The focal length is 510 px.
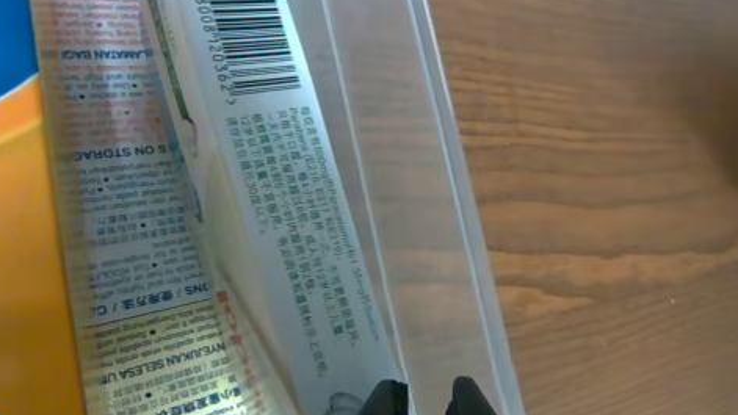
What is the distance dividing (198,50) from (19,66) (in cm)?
3.0

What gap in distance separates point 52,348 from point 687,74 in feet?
1.164

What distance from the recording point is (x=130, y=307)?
0.435 feet

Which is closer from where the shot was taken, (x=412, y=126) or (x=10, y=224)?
(x=10, y=224)

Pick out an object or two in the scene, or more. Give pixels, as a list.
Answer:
- slim white carton (271, 177)

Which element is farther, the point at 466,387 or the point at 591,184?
the point at 591,184

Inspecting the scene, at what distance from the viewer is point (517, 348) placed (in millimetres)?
213

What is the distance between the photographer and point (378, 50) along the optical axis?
0.213m

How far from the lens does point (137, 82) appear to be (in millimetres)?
146

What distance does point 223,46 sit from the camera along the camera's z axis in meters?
0.110

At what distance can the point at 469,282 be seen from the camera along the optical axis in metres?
0.207

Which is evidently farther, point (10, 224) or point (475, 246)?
point (475, 246)

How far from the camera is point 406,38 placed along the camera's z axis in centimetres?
22.0

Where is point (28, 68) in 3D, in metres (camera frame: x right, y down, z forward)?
(-0.061, -0.025, 0.098)

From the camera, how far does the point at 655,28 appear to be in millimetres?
304

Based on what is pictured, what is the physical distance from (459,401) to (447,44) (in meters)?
0.185

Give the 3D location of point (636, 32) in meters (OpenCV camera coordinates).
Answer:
(0.161, -0.106, 0.294)

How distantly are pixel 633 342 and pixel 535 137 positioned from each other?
11.5 cm
